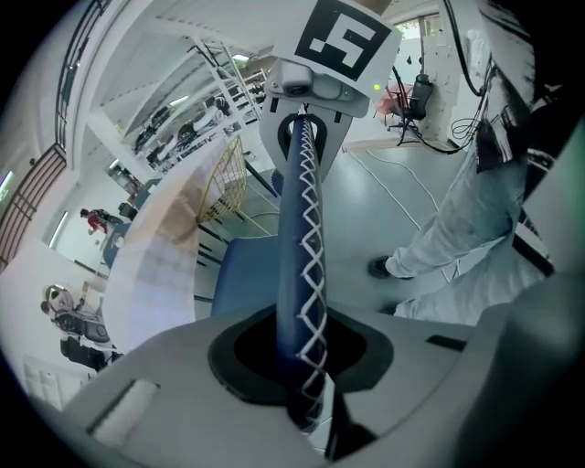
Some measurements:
Query: Find the real distance, not the image one, between the point at column 353, row 309 and the point at column 409, row 178.
Result: 1558 mm
Query: What is the depth value of the point at column 338, row 157?
Result: 1489 mm
Query: What is the distance between the camera and the point at column 409, row 178?
Result: 1056 mm
Query: is the point at column 309, row 277 further away than 50 mm from cam
Answer yes or no.
Result: yes
